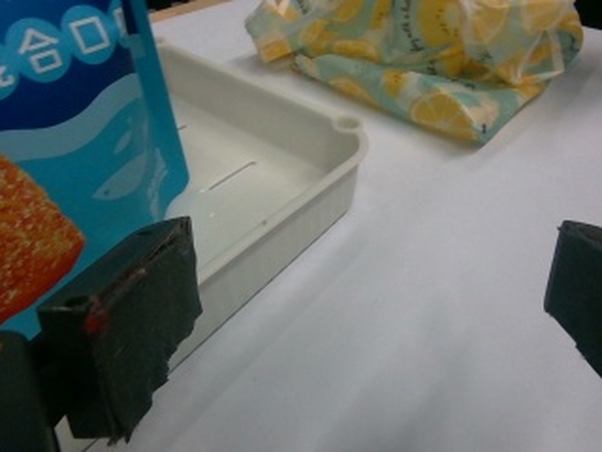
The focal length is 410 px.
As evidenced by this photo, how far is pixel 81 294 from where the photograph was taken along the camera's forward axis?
0.066 meters

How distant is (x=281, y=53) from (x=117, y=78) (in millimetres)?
207

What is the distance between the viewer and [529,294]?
17.9 cm

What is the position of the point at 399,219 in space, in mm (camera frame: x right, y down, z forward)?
(53, -3, 215)

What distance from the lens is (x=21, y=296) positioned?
14.4cm

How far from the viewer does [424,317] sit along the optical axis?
6.80 inches

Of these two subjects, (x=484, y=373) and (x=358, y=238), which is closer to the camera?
(x=484, y=373)

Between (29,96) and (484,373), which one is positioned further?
(484,373)

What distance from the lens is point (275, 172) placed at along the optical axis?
0.797 ft

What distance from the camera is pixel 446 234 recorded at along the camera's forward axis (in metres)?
0.207

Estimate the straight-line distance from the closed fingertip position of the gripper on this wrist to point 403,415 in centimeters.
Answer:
7.1

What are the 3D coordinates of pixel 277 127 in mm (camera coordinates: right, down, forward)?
(-14, -60, 249)

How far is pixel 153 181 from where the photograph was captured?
183 millimetres

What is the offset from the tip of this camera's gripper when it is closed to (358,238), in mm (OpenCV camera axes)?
(10, -1, 94)

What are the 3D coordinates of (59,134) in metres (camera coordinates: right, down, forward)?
(-0.074, -0.028, 0.131)

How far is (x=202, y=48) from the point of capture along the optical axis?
1.249ft

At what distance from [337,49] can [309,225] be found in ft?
0.589

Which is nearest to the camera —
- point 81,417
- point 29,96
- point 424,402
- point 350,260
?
point 81,417

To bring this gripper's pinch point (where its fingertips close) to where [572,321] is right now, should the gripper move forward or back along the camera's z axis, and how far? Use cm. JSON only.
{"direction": "back", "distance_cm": 3.1}

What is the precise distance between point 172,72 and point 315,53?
0.352 ft

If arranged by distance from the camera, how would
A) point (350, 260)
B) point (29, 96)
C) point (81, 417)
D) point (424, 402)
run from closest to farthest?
point (81, 417)
point (29, 96)
point (424, 402)
point (350, 260)

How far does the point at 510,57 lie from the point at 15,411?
296 millimetres

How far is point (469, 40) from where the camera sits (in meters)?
0.248

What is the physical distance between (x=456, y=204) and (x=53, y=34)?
0.631 ft

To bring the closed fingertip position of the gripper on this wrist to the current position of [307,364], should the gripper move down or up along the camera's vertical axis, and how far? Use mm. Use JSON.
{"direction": "down", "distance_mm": 46}

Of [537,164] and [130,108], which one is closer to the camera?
[130,108]

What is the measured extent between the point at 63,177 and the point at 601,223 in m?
0.252
